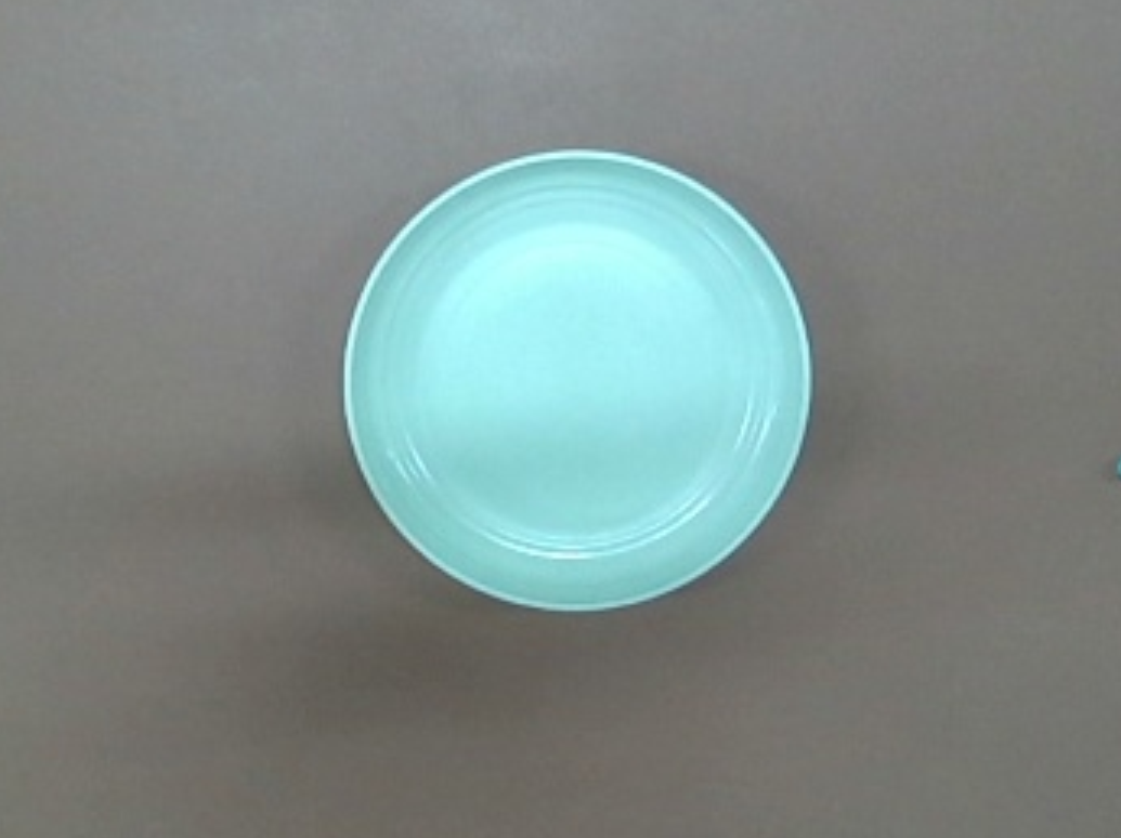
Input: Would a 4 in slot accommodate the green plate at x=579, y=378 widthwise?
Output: No
